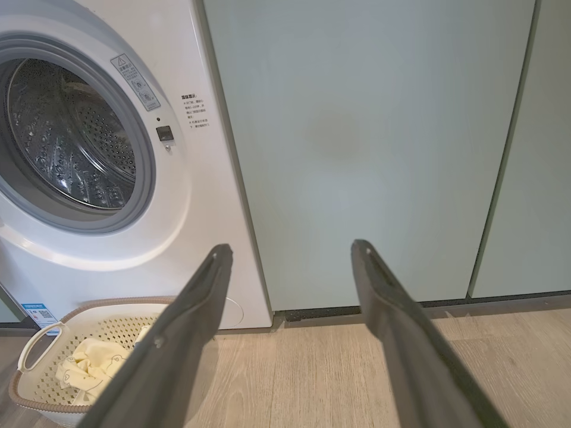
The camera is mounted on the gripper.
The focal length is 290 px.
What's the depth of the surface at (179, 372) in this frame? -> 7.5 cm
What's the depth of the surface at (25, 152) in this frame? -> 57.9 cm
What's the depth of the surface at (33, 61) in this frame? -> 47.0 cm
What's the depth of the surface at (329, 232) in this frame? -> 52.9 cm
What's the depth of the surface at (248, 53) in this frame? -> 38.6 cm
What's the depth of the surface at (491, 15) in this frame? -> 34.8 cm
